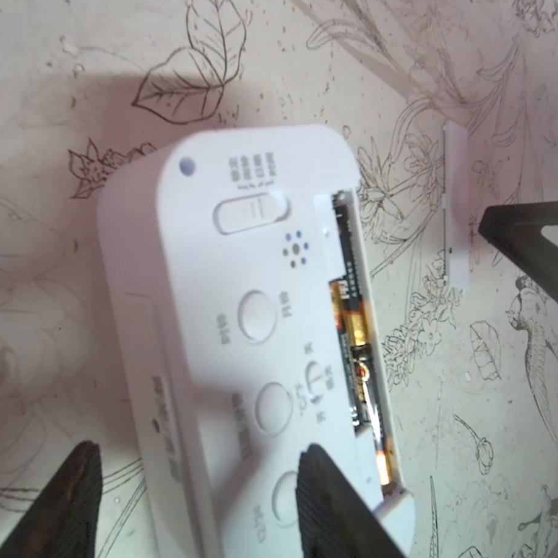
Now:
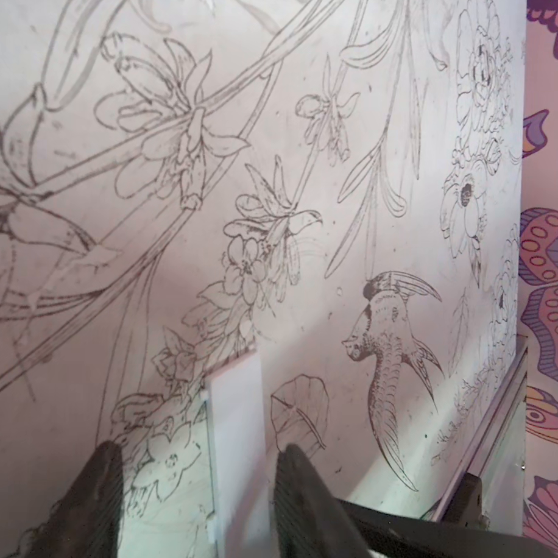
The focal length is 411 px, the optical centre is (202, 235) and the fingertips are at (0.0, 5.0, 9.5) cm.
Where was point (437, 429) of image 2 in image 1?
out of view
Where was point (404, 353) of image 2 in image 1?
[547, 340]
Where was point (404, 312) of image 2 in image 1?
[543, 309]
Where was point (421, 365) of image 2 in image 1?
out of view
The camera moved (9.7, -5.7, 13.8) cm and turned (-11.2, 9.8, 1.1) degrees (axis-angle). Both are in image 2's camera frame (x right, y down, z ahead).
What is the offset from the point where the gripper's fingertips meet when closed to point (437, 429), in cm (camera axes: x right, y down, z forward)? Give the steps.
Same point in image 1: out of view, so can't triangulate
Depth by eye: about 28.0 cm
Right of the camera: about 16.1 cm
Down from the camera: about 12.5 cm
From the fingertips = (right, down, depth) - fingertips = (16.1, 12.5, 28.0) - (0.0, 5.0, 9.5) = (16.1, 7.5, 18.5) cm
Is that point where the fingertips would close? no
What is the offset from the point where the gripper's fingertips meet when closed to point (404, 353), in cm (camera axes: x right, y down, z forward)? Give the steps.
Same point in image 1: (547, 340)
Lens distortion: small
Corrected for the turn = (547, 340) rotated by (11.2, -9.8, -1.1) degrees = (435, 245)
Parallax in y = 245 - 353 = -108 px
Pixels from centre = 245 - 235 = 10 px
Depth = (focal length * move down - pixels from centre * move ahead) / parallax = (411 * (-5.7) - 10 * 13.8) / (-108) = (-2342.7 - 138) / (-108) = -2480.7 / (-108) = 23.0 cm
Right of the camera: about 11.3 cm
Down from the camera: about 6.2 cm
From the fingertips = (right, down, depth) - fingertips = (11.3, 6.2, 23.0) - (0.0, 5.0, 9.5) = (11.3, 1.2, 13.5) cm
Is that point where the fingertips would close? no
